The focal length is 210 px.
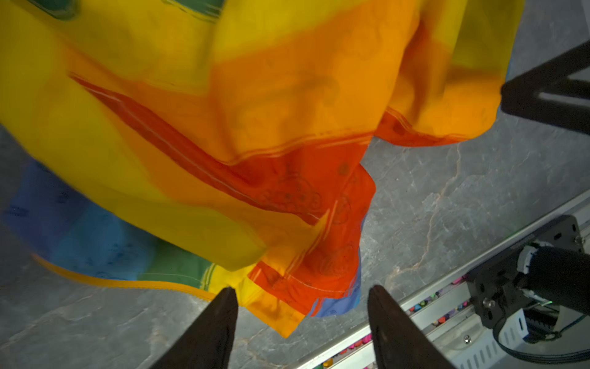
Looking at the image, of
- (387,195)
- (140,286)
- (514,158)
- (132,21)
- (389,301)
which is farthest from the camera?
(514,158)

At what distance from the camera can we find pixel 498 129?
0.903ft

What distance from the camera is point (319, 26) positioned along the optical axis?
0.108m

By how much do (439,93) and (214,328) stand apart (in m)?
0.210

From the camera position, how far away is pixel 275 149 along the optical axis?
4.57 inches

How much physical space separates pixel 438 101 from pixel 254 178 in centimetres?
16.5

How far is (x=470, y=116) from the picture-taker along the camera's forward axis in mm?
194

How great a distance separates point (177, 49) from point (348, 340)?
0.294 metres

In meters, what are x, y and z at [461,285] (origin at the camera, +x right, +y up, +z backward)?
(0.205, -0.122, -0.261)

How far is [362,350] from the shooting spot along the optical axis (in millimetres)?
228

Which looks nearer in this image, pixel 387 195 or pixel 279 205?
pixel 279 205

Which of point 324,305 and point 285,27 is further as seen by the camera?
point 324,305

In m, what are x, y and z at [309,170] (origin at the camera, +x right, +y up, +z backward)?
(0.006, 0.006, -0.112)

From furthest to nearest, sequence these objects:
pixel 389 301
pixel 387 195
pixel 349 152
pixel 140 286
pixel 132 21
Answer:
pixel 387 195
pixel 140 286
pixel 132 21
pixel 349 152
pixel 389 301

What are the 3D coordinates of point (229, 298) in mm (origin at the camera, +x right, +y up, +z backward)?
(-28, -44, -84)

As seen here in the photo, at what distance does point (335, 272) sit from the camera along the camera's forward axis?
14.6 cm

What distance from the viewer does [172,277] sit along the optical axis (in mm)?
172

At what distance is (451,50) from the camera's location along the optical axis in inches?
6.03

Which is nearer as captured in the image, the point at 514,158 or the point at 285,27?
the point at 285,27

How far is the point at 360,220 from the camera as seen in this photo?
141 millimetres

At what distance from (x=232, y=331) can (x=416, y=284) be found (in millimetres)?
234

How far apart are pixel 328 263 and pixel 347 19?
0.438ft

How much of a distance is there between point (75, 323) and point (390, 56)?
0.293m
